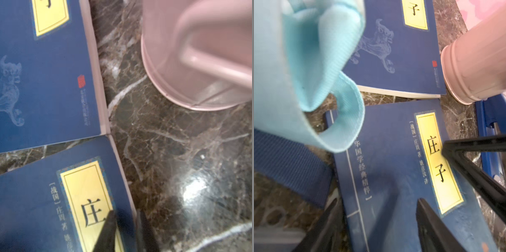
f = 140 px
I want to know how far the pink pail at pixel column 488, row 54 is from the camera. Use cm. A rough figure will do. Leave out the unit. 16
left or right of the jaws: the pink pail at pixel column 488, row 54 right
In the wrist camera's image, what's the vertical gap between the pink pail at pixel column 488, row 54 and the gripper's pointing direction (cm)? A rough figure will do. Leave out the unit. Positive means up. 8
